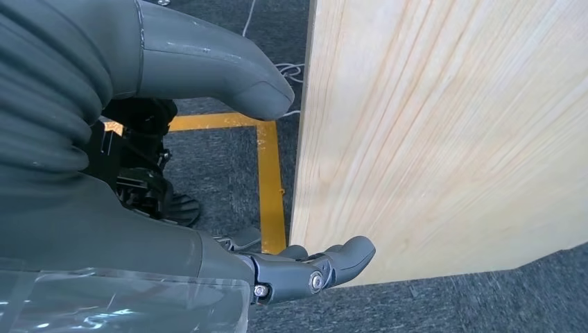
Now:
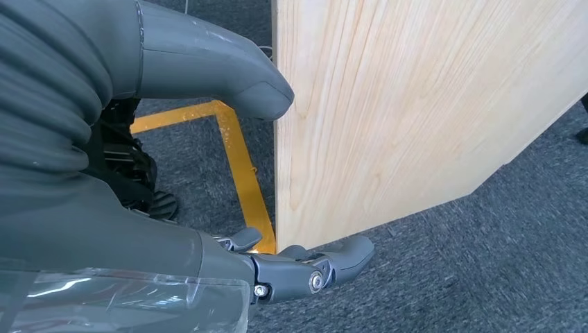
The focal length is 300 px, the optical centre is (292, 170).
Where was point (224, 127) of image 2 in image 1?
[262, 140]
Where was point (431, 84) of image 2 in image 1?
[488, 170]
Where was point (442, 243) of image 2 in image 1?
[469, 318]
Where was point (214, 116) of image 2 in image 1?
[254, 127]
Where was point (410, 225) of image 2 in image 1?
[435, 289]
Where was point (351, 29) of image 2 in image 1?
[397, 111]
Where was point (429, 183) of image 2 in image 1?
[466, 254]
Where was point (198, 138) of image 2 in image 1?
[234, 147]
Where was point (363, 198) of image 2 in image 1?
[387, 257]
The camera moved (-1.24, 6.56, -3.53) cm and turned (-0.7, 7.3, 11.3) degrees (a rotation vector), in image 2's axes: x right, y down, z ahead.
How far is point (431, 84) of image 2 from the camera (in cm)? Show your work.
Match in image 1: (488, 170)
Lens distortion: small
Without the rotation = (488, 170) rotated by (0.7, -7.3, -11.3) degrees = (434, 134)
Disparity in y = 134 - 84 = 50 px
Pixels from centre = 134 - 170 = -36 px
Depth = (focal length · move down - pixels from centre · move ahead) / disparity = (300 · 6.56 - (-36) · (-3.53)) / 50 = (1968 - 127.08) / 50 = 1840.92 / 50 = 36.8 cm
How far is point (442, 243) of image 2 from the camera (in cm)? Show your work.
Match in image 1: (469, 318)
Lens distortion: small
Without the rotation = (469, 318) rotated by (0.7, -7.3, -11.3) degrees = (443, 273)
Disparity in y = 273 - 243 = 30 px
Pixels from centre = 273 - 170 = 103 px
Depth = (focal length · move down - pixels from centre · move ahead) / disparity = (300 · 6.56 - 103 · (-3.53)) / 30 = (1968 - (-363.59)) / 30 = 2331.59 / 30 = 77.7 cm
